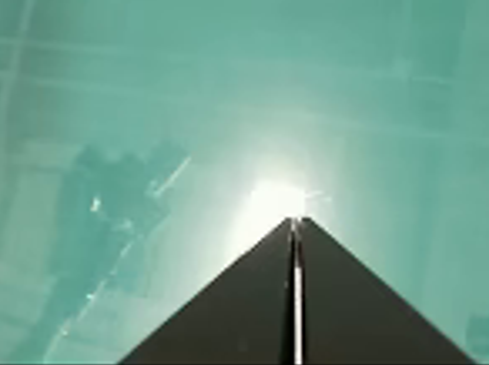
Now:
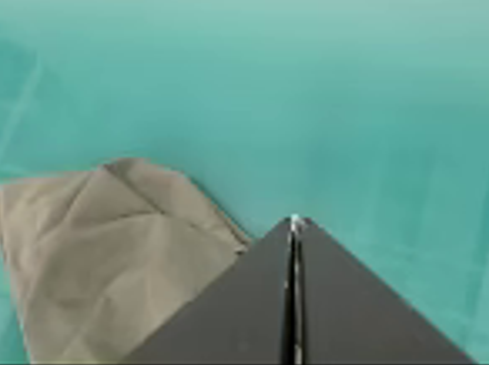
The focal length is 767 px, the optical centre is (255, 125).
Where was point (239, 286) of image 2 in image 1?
on the gripper
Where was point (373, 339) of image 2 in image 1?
on the gripper
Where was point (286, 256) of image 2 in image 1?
on the gripper
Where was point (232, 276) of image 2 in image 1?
on the gripper
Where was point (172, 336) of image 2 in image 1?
on the gripper
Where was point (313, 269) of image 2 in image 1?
on the gripper
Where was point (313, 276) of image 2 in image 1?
on the gripper
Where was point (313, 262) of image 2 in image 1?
on the gripper
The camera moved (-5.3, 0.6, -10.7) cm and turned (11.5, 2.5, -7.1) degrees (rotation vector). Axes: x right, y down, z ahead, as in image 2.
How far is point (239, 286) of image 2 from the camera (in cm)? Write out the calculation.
Same point in image 1: it moves with the camera, so can't triangulate
Depth ≈ 12.8 cm
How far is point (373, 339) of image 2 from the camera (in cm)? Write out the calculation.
Same point in image 1: it moves with the camera, so can't triangulate
Depth ≈ 10.8 cm
